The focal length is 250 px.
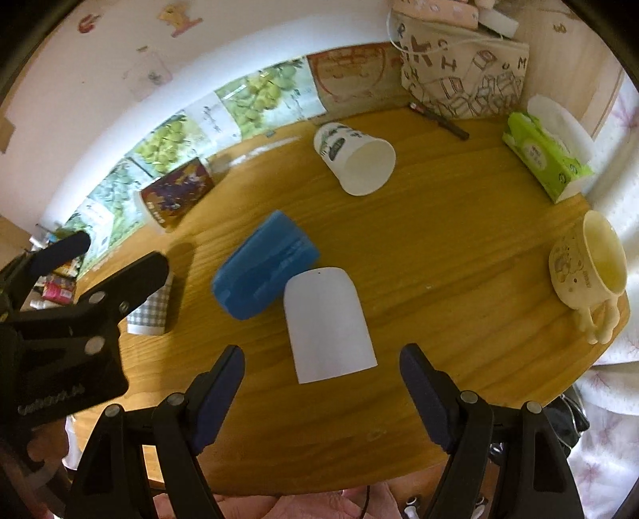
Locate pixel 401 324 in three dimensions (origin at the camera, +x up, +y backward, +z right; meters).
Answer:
(-0.040, -0.222, 0.073)

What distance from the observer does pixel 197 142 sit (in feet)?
1.171

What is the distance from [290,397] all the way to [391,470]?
127mm

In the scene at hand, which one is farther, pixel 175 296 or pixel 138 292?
pixel 175 296

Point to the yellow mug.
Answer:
(587, 267)

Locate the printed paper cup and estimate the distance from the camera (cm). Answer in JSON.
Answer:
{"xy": [354, 163], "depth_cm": 23.1}

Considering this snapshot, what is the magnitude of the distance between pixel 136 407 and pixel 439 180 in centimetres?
52.6

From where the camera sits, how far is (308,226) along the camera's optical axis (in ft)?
0.902

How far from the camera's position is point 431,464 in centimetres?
17.2

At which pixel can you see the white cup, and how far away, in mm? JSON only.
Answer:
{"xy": [327, 325], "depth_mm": 183}

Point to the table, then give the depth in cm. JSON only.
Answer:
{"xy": [459, 247], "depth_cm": 23.1}

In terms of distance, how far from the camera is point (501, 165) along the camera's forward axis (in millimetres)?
249

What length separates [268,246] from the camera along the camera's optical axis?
0.214 meters

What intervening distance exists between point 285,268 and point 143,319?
191mm

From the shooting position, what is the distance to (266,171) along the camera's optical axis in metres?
0.320

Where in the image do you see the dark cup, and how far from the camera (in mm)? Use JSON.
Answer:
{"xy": [175, 197], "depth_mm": 284}

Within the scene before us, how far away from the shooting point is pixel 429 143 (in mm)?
281

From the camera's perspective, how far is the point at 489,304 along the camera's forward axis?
0.681 ft

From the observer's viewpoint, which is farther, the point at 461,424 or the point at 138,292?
the point at 138,292

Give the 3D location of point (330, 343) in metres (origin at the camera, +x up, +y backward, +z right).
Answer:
(-0.046, -0.178, 0.005)

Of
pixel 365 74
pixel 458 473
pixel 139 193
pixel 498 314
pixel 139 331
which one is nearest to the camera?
pixel 458 473

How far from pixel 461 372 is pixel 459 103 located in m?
0.364
